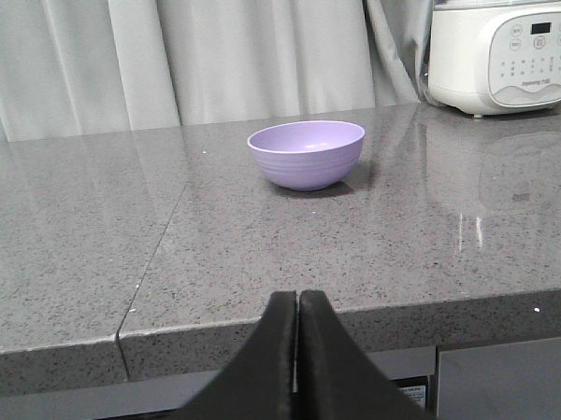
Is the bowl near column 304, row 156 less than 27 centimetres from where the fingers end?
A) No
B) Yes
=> A
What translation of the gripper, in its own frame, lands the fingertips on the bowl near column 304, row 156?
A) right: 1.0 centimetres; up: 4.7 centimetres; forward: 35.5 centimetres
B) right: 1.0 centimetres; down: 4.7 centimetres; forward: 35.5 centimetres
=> B
